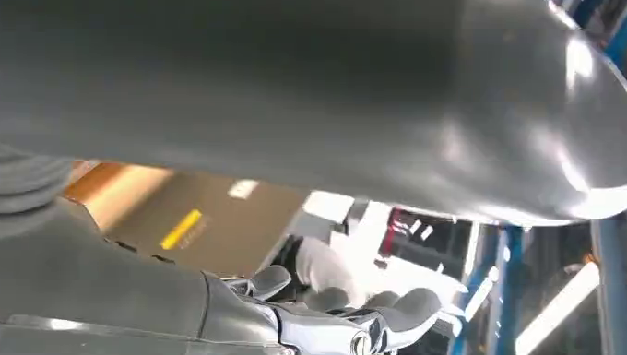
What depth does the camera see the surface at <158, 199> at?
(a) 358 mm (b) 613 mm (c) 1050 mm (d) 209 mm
(b)

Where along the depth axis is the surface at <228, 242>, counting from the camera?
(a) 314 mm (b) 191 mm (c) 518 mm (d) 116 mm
(c)

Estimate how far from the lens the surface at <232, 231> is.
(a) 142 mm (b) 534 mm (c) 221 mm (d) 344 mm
(b)

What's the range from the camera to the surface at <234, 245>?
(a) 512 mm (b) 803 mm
(a)

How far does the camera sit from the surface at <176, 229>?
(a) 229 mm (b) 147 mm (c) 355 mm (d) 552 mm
(d)

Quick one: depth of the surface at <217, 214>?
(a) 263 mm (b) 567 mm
(b)

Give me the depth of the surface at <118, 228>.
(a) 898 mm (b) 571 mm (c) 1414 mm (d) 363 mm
(b)

